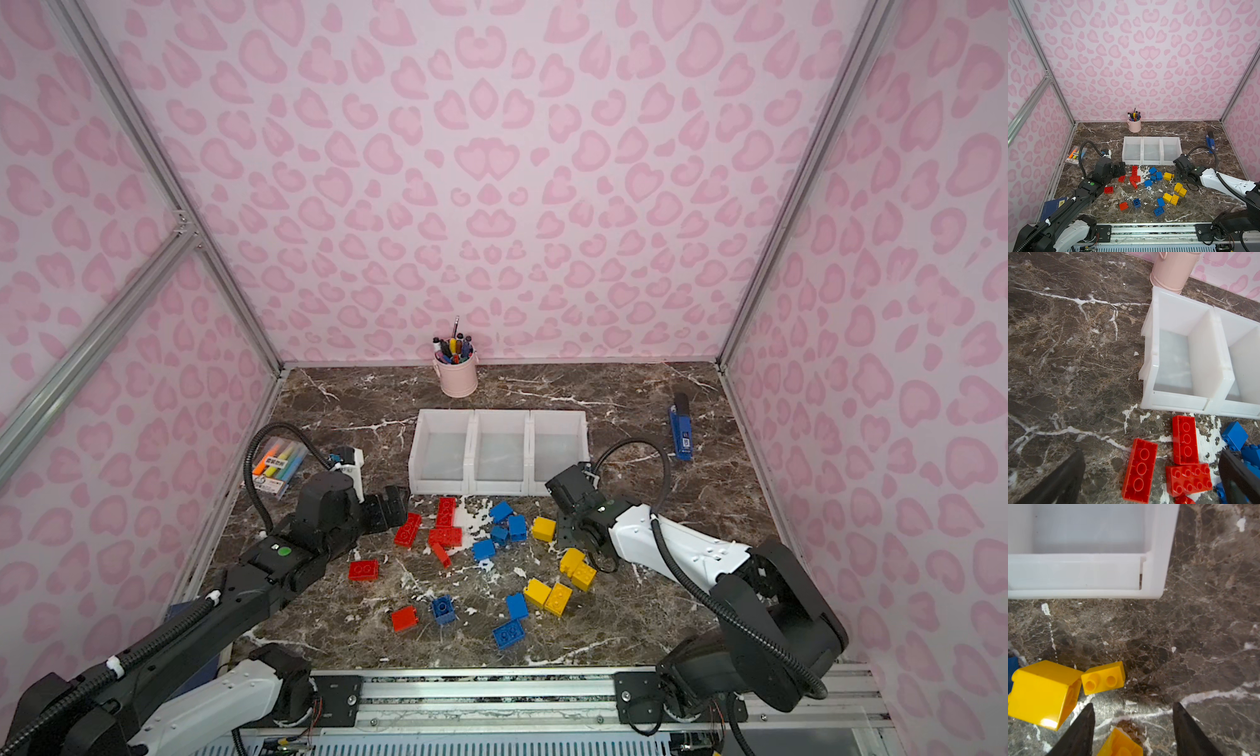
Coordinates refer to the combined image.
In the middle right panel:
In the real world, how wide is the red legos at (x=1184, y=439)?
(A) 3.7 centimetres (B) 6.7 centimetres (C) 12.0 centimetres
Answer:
(A) 3.7 centimetres
